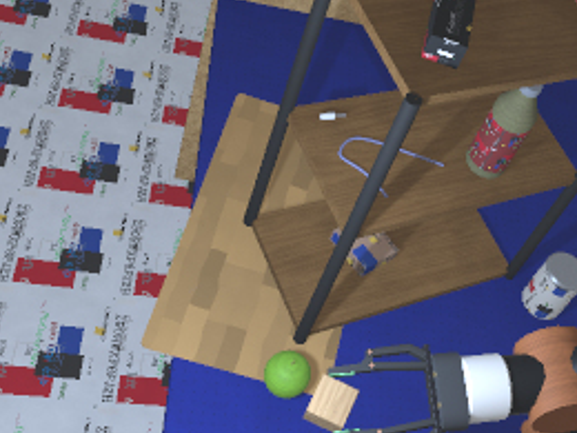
Can you tell if the bottle at 502,132 is more than 83 centimetres away from the camera? (yes/no) Answer: Yes
Can you tell if the can at 553,285 is more than 300 centimetres away from the camera? (yes/no) Answer: No
Can you tell if point 416,16 is more than 250 centimetres away from the camera? (yes/no) Answer: No
Can you tell if the block at 331,405 is more than 75 centimetres away from the camera? (yes/no) Answer: Yes
Can you tell if the box at 453,5 is more than 51 centimetres away from the camera? (yes/no) Answer: Yes
Can you tell if point 442,254 is more than 70 centimetres away from the camera? (yes/no) Answer: Yes
